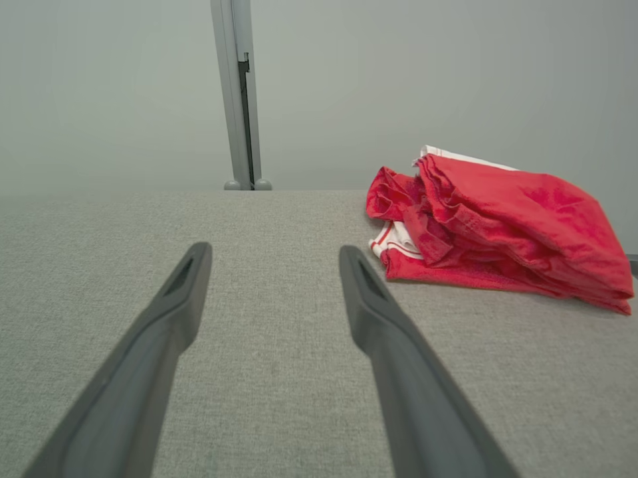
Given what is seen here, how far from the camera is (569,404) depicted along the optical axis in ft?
0.686

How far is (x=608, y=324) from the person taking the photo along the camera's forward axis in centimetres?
26.4

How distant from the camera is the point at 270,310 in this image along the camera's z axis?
0.820ft

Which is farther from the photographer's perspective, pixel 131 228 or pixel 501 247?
pixel 131 228

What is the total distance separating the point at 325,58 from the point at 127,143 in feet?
1.464

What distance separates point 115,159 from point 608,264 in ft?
2.644

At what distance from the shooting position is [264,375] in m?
0.207

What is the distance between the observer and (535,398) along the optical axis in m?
0.211

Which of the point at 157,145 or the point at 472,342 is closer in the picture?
the point at 472,342

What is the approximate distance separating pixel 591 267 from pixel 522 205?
0.213 ft

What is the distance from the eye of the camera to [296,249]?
1.033 ft

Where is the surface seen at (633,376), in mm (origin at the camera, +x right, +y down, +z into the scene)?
(207, 91, 229)

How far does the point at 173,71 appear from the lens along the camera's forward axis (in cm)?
57.4

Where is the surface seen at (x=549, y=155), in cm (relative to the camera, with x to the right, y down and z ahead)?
(46.7, -17.2, 70.6)

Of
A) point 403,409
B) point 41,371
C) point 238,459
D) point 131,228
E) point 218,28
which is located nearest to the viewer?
point 403,409

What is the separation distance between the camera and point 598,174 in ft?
2.407

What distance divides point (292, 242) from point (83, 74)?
1.933 ft

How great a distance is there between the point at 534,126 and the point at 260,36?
21.67 inches

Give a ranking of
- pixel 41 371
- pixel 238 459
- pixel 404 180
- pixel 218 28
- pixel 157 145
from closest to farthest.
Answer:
pixel 238 459 → pixel 41 371 → pixel 404 180 → pixel 218 28 → pixel 157 145

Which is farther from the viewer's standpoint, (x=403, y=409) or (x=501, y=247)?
(x=501, y=247)

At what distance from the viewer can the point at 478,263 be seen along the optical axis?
294 millimetres

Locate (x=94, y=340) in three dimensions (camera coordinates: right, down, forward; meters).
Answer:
(-0.163, 0.074, 0.217)

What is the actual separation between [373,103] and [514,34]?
0.253 metres
